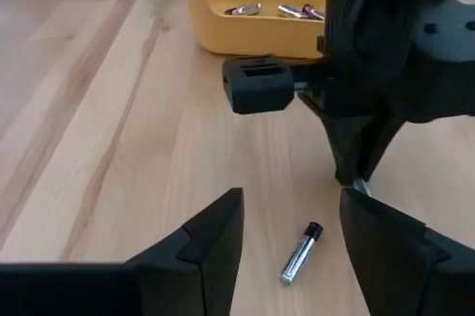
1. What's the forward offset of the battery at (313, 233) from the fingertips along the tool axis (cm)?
7.5 centimetres
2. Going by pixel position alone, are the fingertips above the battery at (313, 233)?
Yes
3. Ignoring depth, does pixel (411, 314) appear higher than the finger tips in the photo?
No
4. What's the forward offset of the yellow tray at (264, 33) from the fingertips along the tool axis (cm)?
22.9 centimetres
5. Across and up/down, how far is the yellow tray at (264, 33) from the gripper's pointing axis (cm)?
Left 1.2 centimetres; up 5.3 centimetres
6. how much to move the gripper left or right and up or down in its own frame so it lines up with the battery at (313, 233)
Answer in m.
Right 0.021 metres; down 0.069 metres
